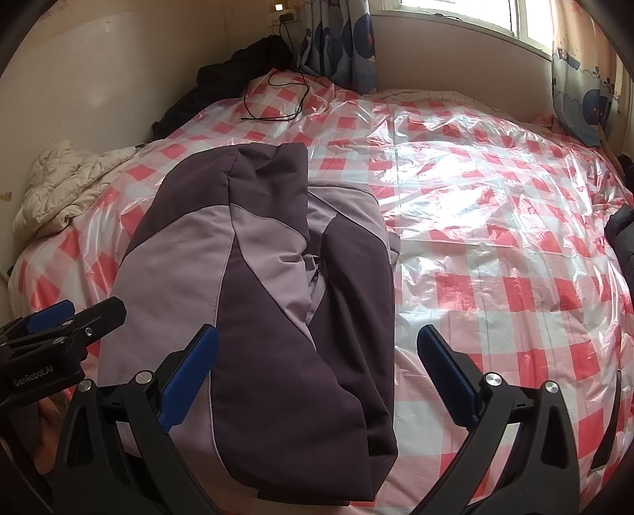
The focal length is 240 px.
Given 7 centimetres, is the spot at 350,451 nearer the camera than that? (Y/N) N.
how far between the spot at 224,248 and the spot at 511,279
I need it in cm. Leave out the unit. 37.2
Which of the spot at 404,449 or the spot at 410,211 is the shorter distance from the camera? spot at 404,449
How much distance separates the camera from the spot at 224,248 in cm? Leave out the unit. 16.5
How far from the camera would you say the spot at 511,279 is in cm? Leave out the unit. 27.5
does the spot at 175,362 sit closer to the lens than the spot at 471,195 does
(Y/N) Y.
